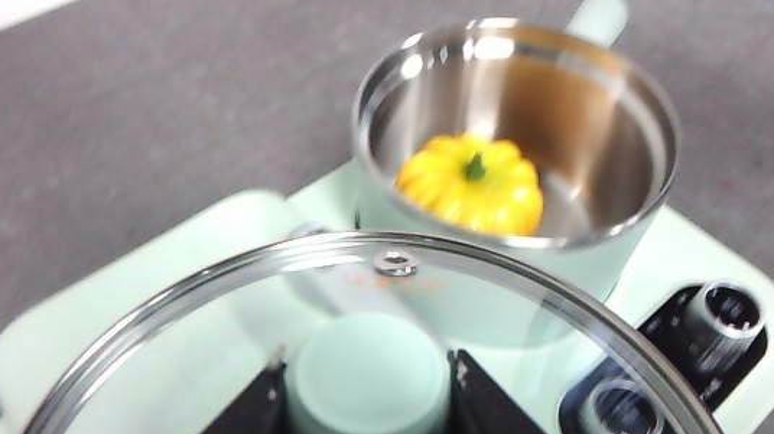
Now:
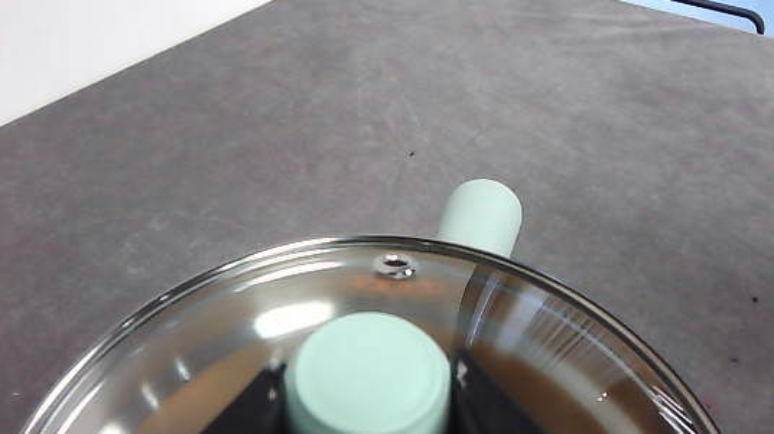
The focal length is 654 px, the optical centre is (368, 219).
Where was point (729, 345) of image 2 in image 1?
[759, 154]
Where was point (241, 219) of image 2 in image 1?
[419, 23]
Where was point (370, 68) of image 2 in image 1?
out of view
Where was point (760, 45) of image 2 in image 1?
out of view
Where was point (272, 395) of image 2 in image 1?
on the gripper
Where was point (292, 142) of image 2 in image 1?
out of view
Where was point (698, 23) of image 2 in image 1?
out of view
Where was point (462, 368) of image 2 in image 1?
on the gripper
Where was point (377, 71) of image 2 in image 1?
out of view
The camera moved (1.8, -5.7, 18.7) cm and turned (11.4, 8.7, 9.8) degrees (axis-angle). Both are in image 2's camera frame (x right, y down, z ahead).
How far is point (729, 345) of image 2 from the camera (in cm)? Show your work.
Match in image 1: (759, 154)
Lens distortion: small
Without the rotation = (759, 154) rotated by (-11.4, -8.7, -9.8) degrees = (628, 232)
Parallax in y = 232 − 345 = -113 px
Pixels from centre = 232 − 219 = 13 px
Depth = (focal length × move down − pixels from centre × move ahead) / parallax = (654 × (-5.7) − 13 × 18.7) / (-113) = (-3727.8 − 243.1) / (-113) = -3970.9 / (-113) = 35.1 cm
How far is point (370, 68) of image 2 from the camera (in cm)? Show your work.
Match in image 1: out of view, so can't triangulate
Depth ≈ 60.6 cm
